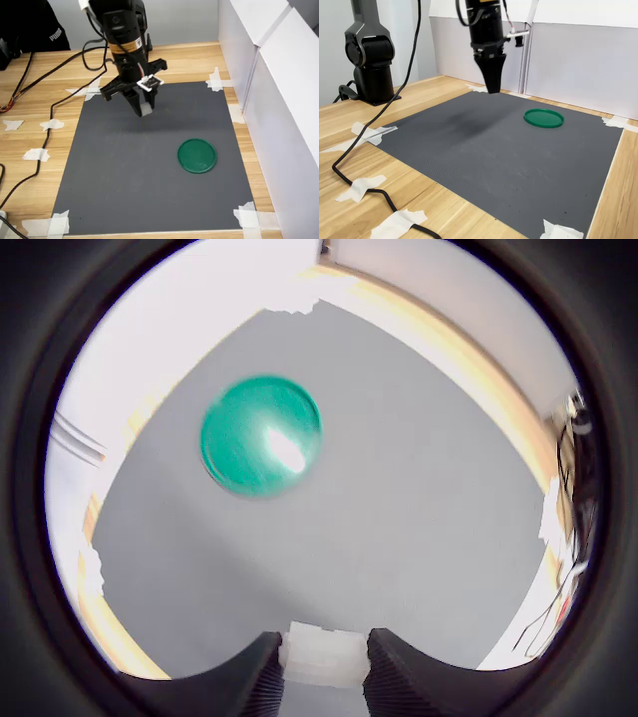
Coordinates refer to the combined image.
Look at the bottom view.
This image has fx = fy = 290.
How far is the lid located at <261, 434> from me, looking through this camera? Somewhere near 0.187 m.
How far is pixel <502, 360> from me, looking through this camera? Somewhere near 0.205 m.
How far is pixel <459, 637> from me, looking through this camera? Somewhere near 0.167 m.
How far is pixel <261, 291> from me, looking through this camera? Somewhere near 0.221 m.
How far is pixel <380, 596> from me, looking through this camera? Somewhere near 0.174 m.
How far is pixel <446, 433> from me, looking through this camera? Somewhere near 0.196 m.
